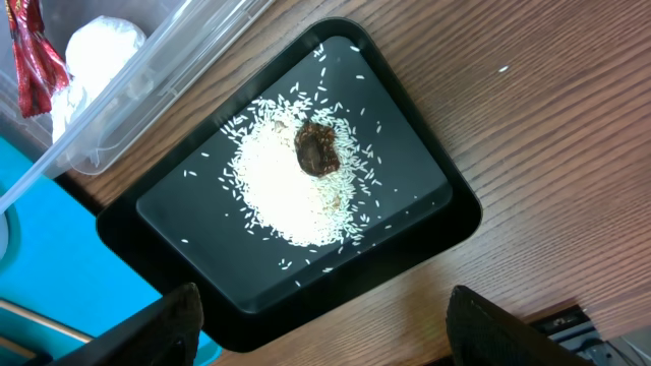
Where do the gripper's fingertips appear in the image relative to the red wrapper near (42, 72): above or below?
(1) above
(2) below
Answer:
(2) below
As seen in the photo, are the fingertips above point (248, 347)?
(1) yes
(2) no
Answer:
(1) yes
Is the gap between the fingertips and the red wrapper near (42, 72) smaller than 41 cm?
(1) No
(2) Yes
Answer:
(2) Yes
